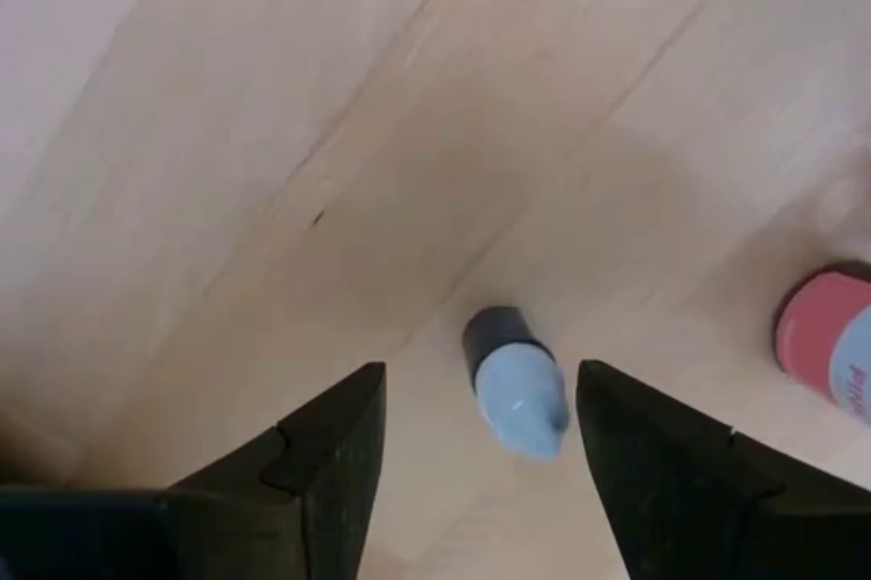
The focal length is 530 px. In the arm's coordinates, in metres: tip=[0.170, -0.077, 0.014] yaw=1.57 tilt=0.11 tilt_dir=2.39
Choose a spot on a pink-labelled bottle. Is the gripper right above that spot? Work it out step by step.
Pink-labelled bottle: at (855, 346)
Where the gripper would land: (451, 344)
Gap right in the picture ≈ 0.087 m
Gap up in the picture ≈ 0.004 m
Picture right, in the arm's axes = (cos(yaw), sin(yaw)) = (cos(1.57), sin(1.57)) = (0.001, 1.000)
Picture up, in the arm's axes = (-sin(yaw), cos(yaw)) = (-1.000, 0.001)
Move = gap right × picture right + gap up × picture up = 0.087 × (0.001, 1.000) + 0.004 × (-1.000, 0.001) = (-0.004, 0.087) m
Goal = tip + move = (0.170, -0.077) + (-0.004, 0.087) = (0.166, 0.010) m
Length of the move = √((-0.004)² + 0.087²) = 0.087 m
Lined up (within 0.02 m)? 0.087 ≥ 0.02, so no
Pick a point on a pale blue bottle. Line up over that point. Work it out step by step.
Pale blue bottle: at (515, 385)
Where the gripper would land: (451, 344)
Gap right in the picture ≈ 0.009 m
Gap up in the picture ≈ 0.000 m
Picture right, in the arm's axes = (cos(yaw), sin(yaw)) = (cos(1.57), sin(1.57)) = (0.001, 1.000)
Picture up, in the arm's axes = (-sin(yaw), cos(yaw)) = (-1.000, 0.001)
Move = gap right × picture right + gap up × picture up = 0.009 × (0.001, 1.000) + 0.000 × (-1.000, 0.001) = (0.000, 0.009) m
Goal = tip + move = (0.170, -0.077) + (0.000, 0.009) = (0.170, -0.068) m
Length of the move = √(0.000² + 0.009²) = 0.009 m
Lined up already (within 0.02 m)? 0.009 < 0.02, so yes
